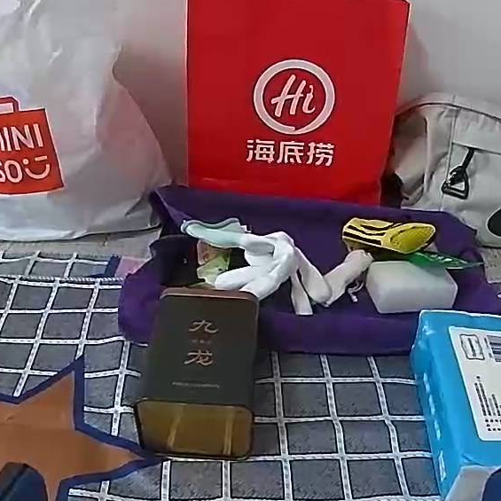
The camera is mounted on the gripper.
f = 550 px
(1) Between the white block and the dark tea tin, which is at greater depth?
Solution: white block
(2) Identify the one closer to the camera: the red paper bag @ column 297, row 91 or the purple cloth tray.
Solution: purple cloth tray
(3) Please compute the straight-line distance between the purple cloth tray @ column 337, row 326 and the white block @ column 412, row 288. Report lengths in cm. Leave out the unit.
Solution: 9.8
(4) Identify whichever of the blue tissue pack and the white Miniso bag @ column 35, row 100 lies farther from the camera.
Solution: white Miniso bag
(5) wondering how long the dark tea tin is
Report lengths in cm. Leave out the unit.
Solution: 13.4
